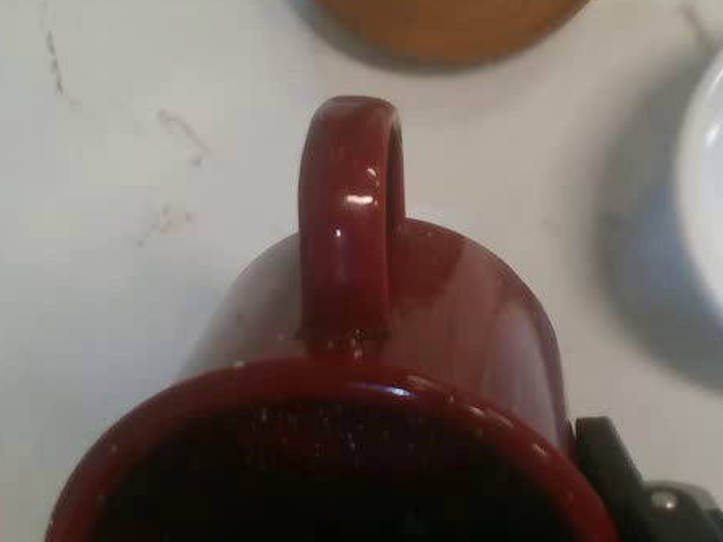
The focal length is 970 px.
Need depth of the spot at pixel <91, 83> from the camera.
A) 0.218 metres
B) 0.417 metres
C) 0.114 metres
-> B
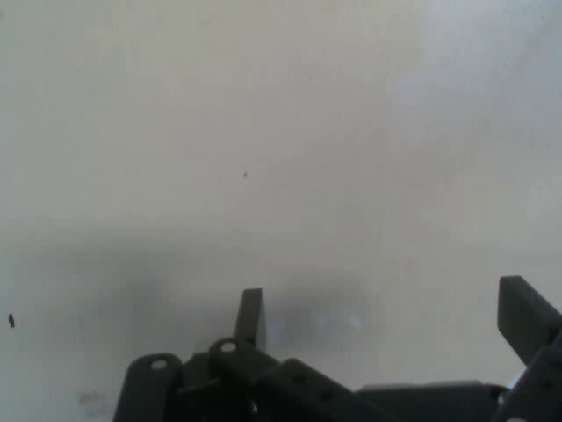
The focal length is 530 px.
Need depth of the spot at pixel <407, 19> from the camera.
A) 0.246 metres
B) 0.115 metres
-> A
